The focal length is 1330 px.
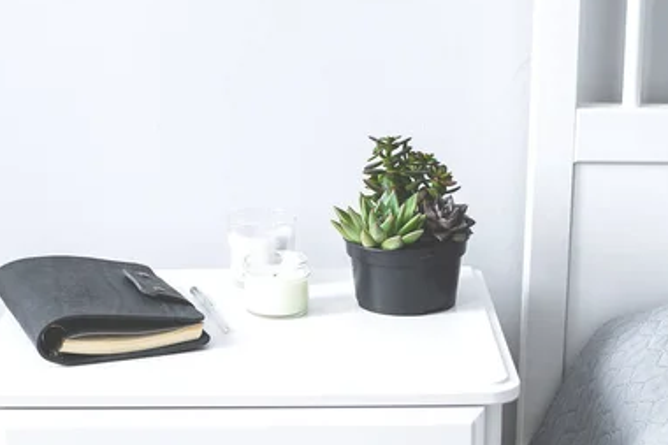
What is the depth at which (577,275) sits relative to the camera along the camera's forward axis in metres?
1.55

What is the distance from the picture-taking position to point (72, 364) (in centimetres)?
124

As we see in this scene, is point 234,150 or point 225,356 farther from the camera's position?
point 234,150

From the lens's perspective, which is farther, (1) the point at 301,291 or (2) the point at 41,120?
(2) the point at 41,120

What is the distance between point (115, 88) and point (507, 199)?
49cm

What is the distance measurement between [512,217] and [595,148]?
175 mm

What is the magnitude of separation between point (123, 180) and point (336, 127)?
27 centimetres

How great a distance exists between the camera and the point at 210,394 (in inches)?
46.9

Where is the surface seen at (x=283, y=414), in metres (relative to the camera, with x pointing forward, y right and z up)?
(1.20, -0.05, -0.17)

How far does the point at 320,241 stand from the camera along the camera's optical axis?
5.39 feet

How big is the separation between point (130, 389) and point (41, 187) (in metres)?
0.51

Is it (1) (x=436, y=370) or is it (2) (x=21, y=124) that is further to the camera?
(2) (x=21, y=124)

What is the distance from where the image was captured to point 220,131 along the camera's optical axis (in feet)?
5.30

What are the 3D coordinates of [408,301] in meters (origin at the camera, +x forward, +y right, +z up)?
(1.37, 0.08, -0.08)

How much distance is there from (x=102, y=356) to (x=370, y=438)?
0.27 meters

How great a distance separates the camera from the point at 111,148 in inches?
63.8

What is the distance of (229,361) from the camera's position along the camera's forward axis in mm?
1260

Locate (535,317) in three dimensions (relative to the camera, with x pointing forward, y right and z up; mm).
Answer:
(1552, 234, -111)

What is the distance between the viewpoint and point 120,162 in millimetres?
1625

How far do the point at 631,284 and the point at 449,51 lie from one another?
0.35m

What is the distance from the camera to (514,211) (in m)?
1.64
